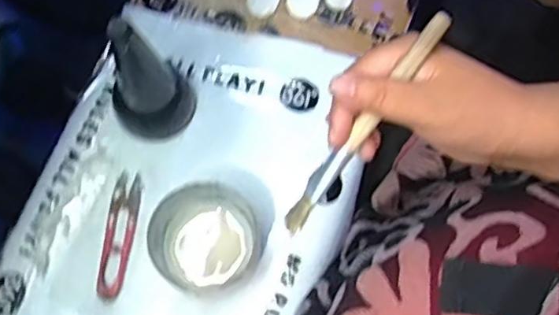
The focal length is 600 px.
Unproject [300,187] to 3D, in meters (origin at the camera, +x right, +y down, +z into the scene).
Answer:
(0.018, 0.025, 0.508)

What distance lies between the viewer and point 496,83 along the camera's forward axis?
355 millimetres

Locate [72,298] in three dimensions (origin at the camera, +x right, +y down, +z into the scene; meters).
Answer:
(-0.164, 0.112, 0.476)

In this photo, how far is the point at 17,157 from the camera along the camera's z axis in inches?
22.45

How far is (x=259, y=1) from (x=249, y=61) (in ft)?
0.209

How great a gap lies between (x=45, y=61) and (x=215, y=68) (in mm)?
179

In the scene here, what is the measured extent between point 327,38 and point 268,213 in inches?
6.79

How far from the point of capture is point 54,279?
480 mm

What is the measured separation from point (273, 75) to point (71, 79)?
21.0 cm

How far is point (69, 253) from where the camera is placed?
1.596 feet

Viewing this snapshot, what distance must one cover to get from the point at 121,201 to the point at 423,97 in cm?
28.0

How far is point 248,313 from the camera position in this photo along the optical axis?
1.567 feet

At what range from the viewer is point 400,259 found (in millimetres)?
365

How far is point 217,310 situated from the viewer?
1.572ft

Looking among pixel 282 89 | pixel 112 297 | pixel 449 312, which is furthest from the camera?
pixel 282 89

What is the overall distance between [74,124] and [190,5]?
0.505 feet

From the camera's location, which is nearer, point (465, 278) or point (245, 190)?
point (465, 278)

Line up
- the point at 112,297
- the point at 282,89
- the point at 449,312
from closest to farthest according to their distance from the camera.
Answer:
1. the point at 449,312
2. the point at 112,297
3. the point at 282,89

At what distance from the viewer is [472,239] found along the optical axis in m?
0.348

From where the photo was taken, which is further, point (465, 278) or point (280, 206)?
point (280, 206)

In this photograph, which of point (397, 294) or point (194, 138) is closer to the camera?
point (397, 294)

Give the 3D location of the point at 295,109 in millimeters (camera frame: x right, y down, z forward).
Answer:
(14, -43, 535)

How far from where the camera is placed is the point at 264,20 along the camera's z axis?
0.561 meters
